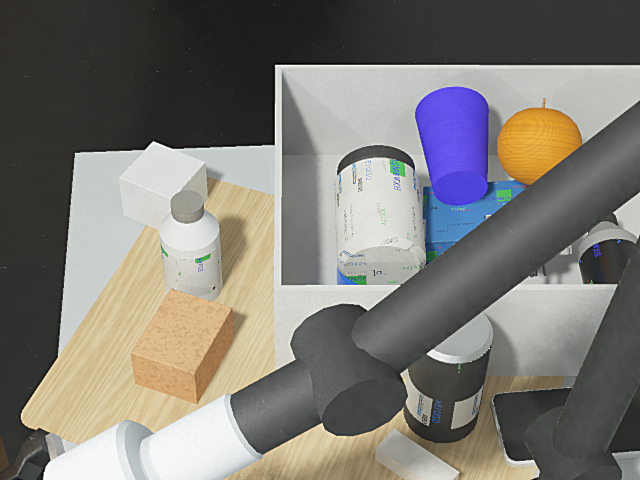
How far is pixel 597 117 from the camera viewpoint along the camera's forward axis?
1.302 metres

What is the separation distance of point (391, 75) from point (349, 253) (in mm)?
231

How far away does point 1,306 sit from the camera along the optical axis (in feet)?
6.802

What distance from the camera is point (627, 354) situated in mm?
833

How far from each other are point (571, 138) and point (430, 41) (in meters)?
1.470

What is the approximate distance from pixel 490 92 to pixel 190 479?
25.91 inches

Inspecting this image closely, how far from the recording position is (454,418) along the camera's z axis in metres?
1.054

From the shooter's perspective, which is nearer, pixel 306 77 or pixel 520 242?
pixel 520 242

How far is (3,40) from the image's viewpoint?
8.407ft

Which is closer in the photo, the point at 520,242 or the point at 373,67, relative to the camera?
the point at 520,242

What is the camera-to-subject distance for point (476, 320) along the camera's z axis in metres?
1.023

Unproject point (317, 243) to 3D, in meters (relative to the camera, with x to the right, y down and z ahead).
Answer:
(-0.002, 0.003, 1.243)

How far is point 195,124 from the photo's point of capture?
7.857 feet

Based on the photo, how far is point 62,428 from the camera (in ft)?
3.573

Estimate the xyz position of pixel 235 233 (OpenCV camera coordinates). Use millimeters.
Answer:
(-85, -7, 1254)

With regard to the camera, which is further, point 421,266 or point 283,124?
point 283,124

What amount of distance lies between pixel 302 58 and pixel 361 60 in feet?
0.395

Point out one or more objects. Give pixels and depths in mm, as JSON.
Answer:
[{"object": "jar", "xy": [378, 216], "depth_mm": 1115}, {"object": "can", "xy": [449, 384], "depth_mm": 1018}]
